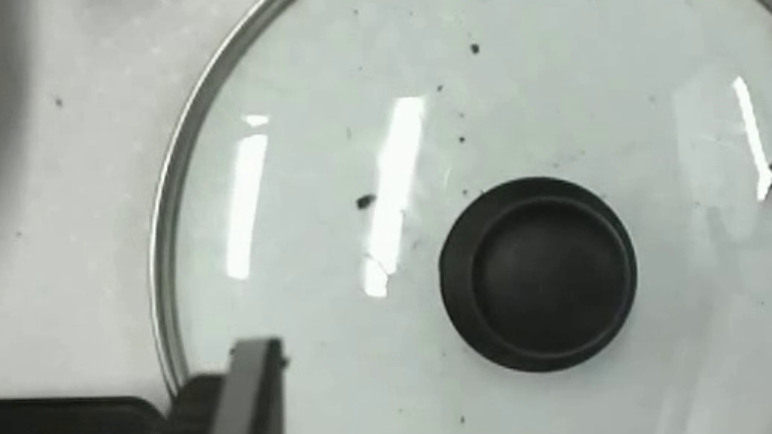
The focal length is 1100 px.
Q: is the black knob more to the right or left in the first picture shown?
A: Right.
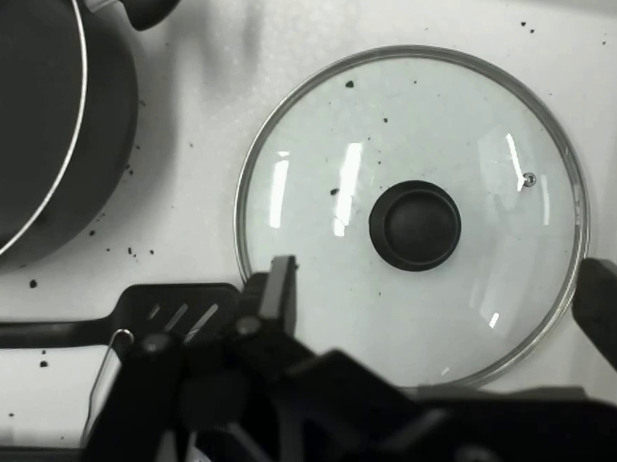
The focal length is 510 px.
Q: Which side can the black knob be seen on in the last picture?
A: Right.
